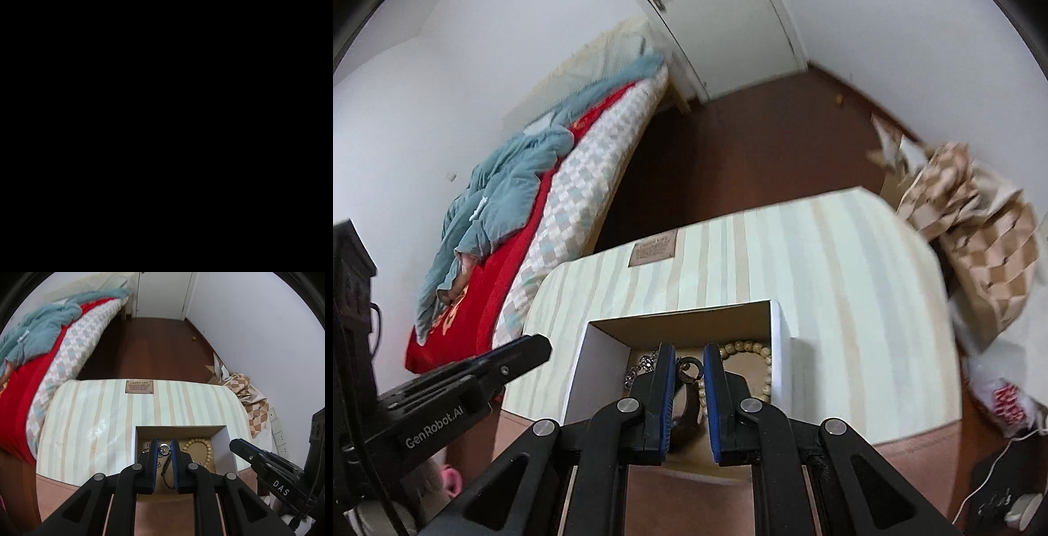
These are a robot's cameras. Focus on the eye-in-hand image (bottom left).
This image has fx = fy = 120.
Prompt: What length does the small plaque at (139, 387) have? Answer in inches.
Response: The estimate for the length of the small plaque at (139, 387) is 3.0 inches.

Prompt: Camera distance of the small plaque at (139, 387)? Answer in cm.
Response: The camera is separated from the small plaque at (139, 387) by 32.5 centimeters.

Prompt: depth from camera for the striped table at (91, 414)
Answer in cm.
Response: From the viewpoint of this photo, the striped table at (91, 414) is 26.5 centimeters away.

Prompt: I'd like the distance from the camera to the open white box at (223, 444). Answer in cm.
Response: The camera sees the open white box at (223, 444) at a depth of 22.7 centimeters.

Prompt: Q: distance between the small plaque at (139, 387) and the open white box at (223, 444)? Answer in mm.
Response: The distance from the small plaque at (139, 387) to the open white box at (223, 444) is 249 millimeters.

